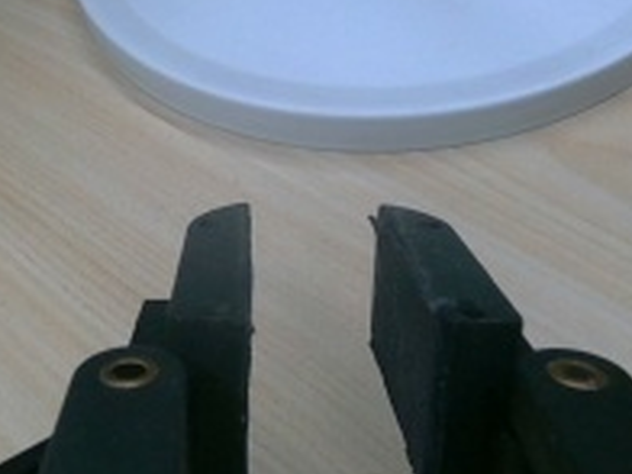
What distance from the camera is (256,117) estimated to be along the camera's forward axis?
181 millimetres

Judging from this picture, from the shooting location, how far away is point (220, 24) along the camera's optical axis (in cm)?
19.9

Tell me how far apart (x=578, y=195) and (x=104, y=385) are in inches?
5.33

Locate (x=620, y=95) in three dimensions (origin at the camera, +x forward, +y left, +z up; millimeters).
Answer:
(187, -78, 37)

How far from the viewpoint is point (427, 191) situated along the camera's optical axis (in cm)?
17.4

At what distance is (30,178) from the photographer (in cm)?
18.4

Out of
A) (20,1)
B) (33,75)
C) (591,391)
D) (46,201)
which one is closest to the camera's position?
(591,391)

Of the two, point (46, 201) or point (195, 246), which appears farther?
point (46, 201)

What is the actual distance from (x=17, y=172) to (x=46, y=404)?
0.070 metres

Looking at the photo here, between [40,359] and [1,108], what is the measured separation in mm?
87

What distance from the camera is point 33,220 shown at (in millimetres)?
176

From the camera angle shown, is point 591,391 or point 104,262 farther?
point 104,262

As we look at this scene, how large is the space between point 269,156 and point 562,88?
2.92 inches

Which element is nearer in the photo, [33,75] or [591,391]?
[591,391]

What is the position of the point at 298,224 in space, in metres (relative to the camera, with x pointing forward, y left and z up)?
(0.170, 0.005, 0.003)

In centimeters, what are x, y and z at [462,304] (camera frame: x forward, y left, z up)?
(7.6, -1.5, -0.7)

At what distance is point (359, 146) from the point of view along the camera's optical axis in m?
0.180

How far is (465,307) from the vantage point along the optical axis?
0.247 ft

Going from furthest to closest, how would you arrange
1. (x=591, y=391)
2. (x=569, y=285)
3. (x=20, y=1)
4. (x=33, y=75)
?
(x=20, y=1)
(x=33, y=75)
(x=569, y=285)
(x=591, y=391)

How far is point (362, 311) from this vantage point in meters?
0.156

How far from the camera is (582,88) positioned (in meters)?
0.178
